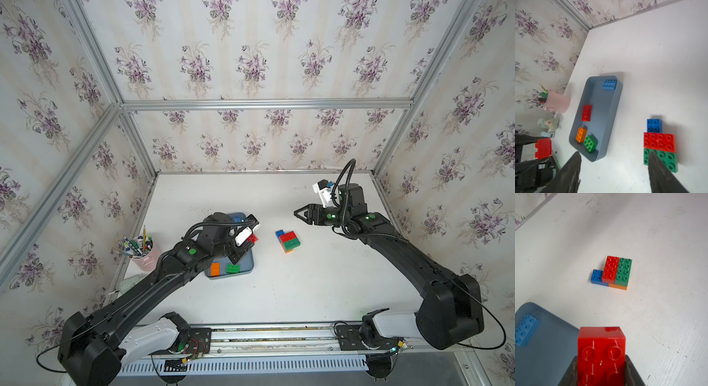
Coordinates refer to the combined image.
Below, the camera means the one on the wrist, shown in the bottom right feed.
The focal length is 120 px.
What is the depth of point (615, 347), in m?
0.08
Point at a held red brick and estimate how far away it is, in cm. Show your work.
Location: (600, 351)
Opposite edges: (577, 364), (625, 364)
Size in pixels = 625 - 577 = 48 px
Physical size ≈ 3.2 cm
Depth = focal length * physical size / size in pixels = 120 * 3.2 / 48 = 8.0 cm
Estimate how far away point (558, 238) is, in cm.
40.4
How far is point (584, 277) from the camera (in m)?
0.34
